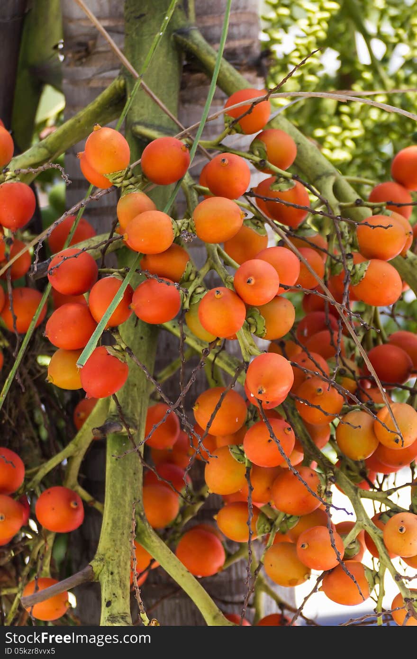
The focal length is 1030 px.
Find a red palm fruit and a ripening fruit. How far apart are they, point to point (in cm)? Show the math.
Red palm fruit: pixel (163, 426), depth ≈ 62.7 cm
Ripening fruit: pixel (224, 413), depth ≈ 53.9 cm
Gap in the image plane ≈ 3.9 cm
Depth gap = 62.7 − 53.9 = 8.8 cm
Straight-line distance = √(gap in the image plane² + depth gap²) = √(3.9² + 8.8²) = 9.6 cm
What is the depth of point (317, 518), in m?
0.553
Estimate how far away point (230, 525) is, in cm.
57.1
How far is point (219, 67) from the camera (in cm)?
61.8
